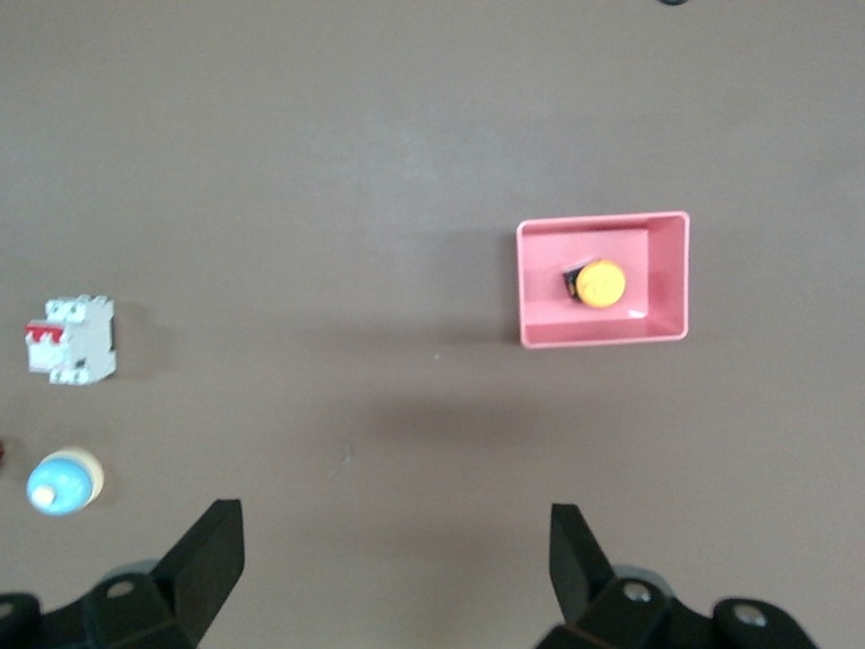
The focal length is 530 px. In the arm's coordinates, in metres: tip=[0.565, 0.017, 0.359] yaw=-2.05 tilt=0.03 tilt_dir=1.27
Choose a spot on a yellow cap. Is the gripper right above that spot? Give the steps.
Yellow cap: at (602, 277)
Where the gripper would land: (431, 342)
Error right in the picture ≈ 0.143 m
Error up in the picture ≈ 0.065 m
Picture right, in the arm's axes = (cos(yaw), sin(yaw)) = (cos(-2.05), sin(-2.05)) = (-0.461, -0.887)
Picture up, in the arm's axes = (-sin(yaw), cos(yaw)) = (0.887, -0.461)
Move = error right · picture right + error up · picture up = 0.143 · (-0.461, -0.887) + 0.065 · (0.887, -0.461) = (-0.008, -0.157) m
Goal = tip + move = (0.565, 0.017) + (-0.008, -0.157) = (0.557, -0.140) m
Length of the move = √((-0.008)² + (-0.157)²) = 0.157 m
Lined up (within 0.02 m)? 0.157 ≥ 0.02, so no
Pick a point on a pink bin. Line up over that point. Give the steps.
Pink bin: at (646, 244)
Where the gripper would land: (431, 342)
Error right in the picture ≈ 0.210 m
Error up in the picture ≈ 0.095 m
Picture right, in the arm's axes = (cos(yaw), sin(yaw)) = (cos(-2.05), sin(-2.05)) = (-0.461, -0.887)
Picture up, in the arm's axes = (-sin(yaw), cos(yaw)) = (0.887, -0.461)
Move = error right · picture right + error up · picture up = 0.210 · (-0.461, -0.887) + 0.095 · (0.887, -0.461) = (-0.013, -0.230) m
Goal = tip + move = (0.565, 0.017) + (-0.013, -0.230) = (0.552, -0.213) m
Length of the move = √((-0.013)² + (-0.230)²) = 0.230 m
Lined up already (within 0.02 m)? 0.230 ≥ 0.02, so no
